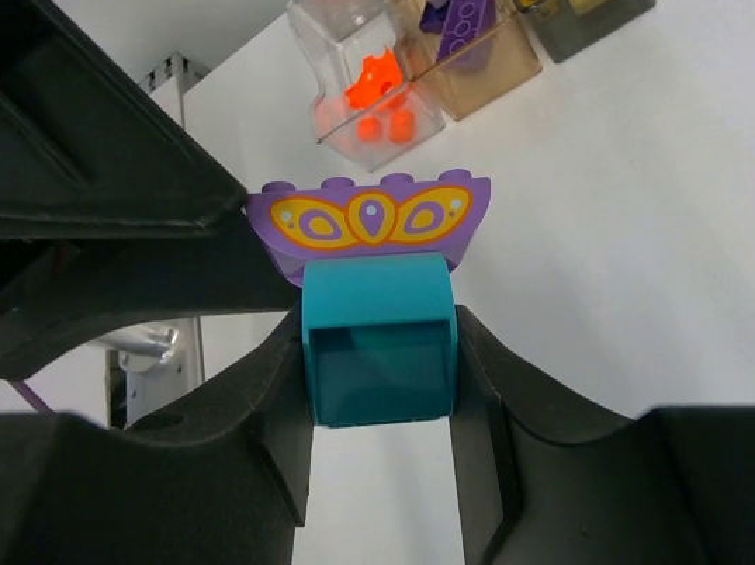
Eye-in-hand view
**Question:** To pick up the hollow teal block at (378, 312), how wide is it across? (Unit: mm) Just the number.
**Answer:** 32

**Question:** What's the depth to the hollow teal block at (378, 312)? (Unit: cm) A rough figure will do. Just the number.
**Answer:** 12

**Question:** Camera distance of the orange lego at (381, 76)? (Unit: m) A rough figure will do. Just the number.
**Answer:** 0.44

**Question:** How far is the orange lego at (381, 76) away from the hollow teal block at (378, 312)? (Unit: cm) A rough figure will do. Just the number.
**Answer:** 36

